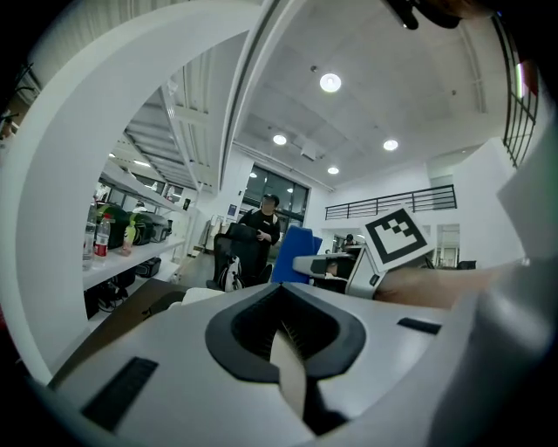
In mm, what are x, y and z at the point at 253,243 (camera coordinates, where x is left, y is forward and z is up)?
(280, 1427, -253)

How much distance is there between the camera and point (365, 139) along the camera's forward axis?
4490 millimetres

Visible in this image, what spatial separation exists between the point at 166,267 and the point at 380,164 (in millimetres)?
8547

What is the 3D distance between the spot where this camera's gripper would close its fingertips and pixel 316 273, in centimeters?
10.5

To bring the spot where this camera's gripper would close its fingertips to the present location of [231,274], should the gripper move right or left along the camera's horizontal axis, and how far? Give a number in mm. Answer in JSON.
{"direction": "left", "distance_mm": 375}

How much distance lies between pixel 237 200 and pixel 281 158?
125.23 inches

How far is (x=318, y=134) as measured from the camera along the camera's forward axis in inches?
200.96

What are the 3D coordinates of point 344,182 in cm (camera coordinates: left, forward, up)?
(-395.5, 723.3, 223.7)

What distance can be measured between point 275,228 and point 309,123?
5.225 meters

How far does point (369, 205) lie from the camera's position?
535.3 cm

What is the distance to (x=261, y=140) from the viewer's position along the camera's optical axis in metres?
5.963

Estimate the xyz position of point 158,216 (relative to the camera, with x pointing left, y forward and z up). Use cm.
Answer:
(127.7, 111.0, 3.5)

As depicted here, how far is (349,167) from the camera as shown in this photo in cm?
634.9

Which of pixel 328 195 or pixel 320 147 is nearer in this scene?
pixel 320 147

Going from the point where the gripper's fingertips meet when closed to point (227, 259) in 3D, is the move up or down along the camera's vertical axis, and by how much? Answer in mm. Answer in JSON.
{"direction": "down", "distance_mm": 320}

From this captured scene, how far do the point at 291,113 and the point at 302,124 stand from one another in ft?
2.177

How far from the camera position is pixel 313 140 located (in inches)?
214.33

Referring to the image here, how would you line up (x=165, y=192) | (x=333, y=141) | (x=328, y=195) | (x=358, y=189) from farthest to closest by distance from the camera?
(x=328, y=195) → (x=358, y=189) → (x=333, y=141) → (x=165, y=192)

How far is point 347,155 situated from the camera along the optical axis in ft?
18.708

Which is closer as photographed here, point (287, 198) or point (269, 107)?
point (269, 107)

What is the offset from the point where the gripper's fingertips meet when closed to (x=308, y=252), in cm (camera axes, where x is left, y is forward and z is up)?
(-4.6, 12.1, -0.5)

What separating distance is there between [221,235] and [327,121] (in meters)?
5.758

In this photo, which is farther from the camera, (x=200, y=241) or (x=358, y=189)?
(x=358, y=189)

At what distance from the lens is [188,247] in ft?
15.010

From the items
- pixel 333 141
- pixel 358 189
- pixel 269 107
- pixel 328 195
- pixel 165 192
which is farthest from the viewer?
pixel 328 195

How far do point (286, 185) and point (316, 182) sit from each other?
5.922ft

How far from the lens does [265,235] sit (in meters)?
1.604
